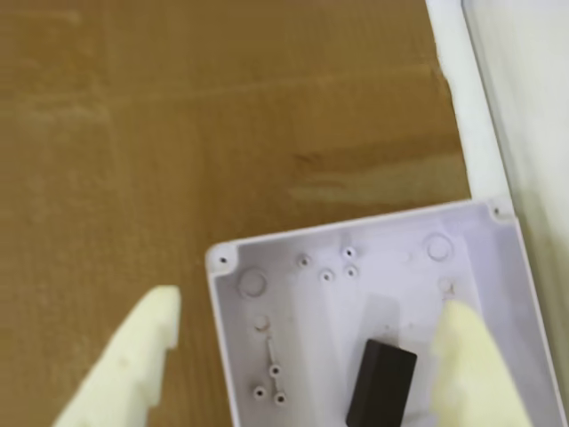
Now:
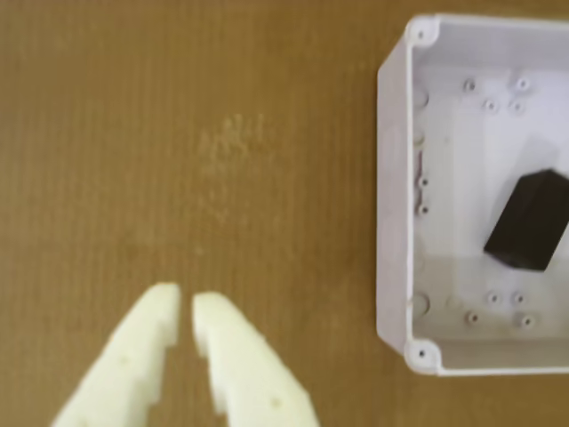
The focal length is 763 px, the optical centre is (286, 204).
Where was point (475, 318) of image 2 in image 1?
out of view
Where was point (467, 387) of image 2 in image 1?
out of view
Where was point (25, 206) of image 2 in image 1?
out of view
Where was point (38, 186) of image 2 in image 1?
out of view
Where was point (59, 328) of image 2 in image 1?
out of view
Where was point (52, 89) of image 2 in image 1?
out of view
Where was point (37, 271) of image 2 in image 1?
out of view
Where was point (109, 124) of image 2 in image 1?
out of view
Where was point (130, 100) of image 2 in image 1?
out of view
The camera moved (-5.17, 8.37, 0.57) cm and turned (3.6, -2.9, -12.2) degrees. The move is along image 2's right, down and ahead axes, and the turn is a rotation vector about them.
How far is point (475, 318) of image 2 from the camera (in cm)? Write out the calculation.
Match in image 1: out of view, so can't triangulate
Depth by eye ~ 26.5 cm
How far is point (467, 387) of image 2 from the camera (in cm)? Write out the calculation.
Match in image 1: out of view, so can't triangulate
Depth by eye ~ 26.8 cm
